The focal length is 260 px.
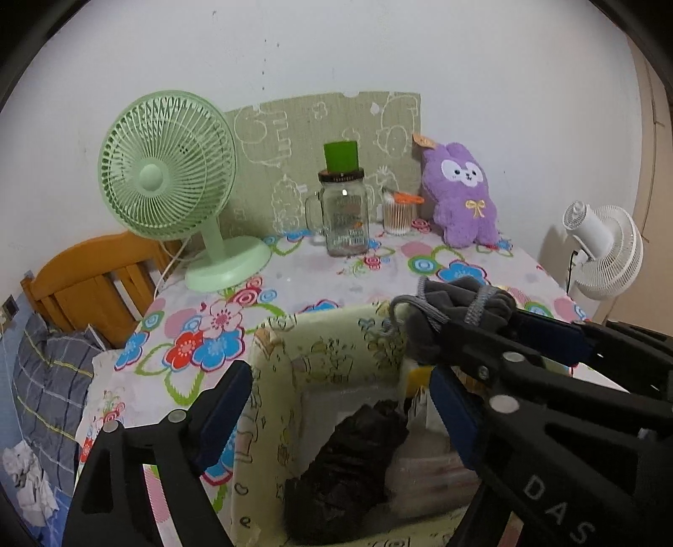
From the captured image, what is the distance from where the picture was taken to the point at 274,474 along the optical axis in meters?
0.118

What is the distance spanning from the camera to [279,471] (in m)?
0.124

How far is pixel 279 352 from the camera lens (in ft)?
0.585

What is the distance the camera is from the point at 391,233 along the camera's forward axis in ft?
1.601

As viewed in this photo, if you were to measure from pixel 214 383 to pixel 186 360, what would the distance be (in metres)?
0.065

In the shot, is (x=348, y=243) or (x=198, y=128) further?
(x=348, y=243)

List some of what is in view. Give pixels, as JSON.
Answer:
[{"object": "white wall", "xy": [463, 63]}]

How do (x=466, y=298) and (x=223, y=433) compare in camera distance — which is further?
(x=466, y=298)

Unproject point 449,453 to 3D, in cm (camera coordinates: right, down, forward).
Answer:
(6.3, 9.1, 11.8)

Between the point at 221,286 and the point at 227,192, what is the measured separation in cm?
15.9

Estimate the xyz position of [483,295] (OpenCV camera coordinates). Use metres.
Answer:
(0.067, 0.000, 0.107)

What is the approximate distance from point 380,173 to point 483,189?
0.686ft

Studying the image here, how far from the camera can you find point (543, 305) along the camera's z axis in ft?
0.941

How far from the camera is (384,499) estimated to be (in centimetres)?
11.7

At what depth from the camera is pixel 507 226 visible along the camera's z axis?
0.570 meters

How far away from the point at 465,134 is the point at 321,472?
61.4cm

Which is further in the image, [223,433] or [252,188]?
[252,188]

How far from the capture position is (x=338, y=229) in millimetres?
399
